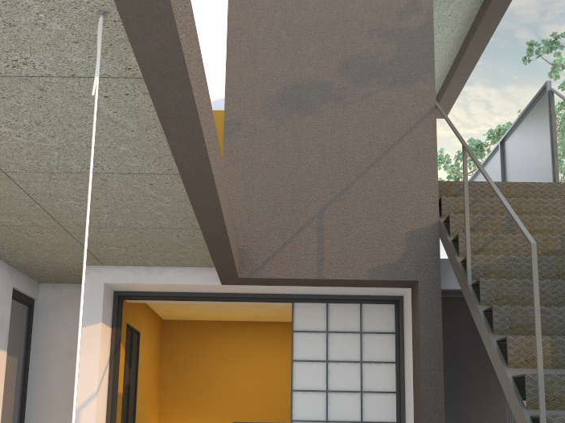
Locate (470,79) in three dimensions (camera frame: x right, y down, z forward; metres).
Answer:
(4.93, -3.45, 19.21)

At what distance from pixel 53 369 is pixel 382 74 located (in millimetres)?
3960

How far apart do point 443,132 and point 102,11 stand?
56.9 ft

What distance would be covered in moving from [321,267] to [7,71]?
3.33 meters

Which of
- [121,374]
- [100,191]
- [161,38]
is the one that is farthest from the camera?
[121,374]

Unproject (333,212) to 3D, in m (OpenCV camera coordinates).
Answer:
(0.41, 0.01, 5.73)

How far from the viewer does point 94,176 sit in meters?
3.79

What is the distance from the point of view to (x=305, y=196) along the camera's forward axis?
577cm

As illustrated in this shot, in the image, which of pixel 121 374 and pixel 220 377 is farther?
pixel 220 377

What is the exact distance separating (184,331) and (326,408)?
331cm

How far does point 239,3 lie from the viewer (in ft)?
20.6

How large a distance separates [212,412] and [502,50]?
46.6ft

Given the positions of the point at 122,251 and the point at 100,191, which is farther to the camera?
the point at 122,251

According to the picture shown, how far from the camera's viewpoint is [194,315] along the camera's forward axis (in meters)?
8.57

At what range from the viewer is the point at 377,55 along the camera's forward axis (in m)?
6.14

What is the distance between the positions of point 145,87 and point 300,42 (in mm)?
3545

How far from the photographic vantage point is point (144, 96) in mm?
2892

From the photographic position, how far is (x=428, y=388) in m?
5.33

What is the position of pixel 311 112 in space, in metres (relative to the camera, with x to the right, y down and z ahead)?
(0.24, -0.81, 5.98)

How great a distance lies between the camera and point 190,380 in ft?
28.6

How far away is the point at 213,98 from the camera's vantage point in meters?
9.83

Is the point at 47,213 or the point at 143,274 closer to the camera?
the point at 47,213

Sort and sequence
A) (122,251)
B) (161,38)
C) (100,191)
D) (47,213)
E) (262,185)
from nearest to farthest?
1. (161,38)
2. (100,191)
3. (47,213)
4. (122,251)
5. (262,185)
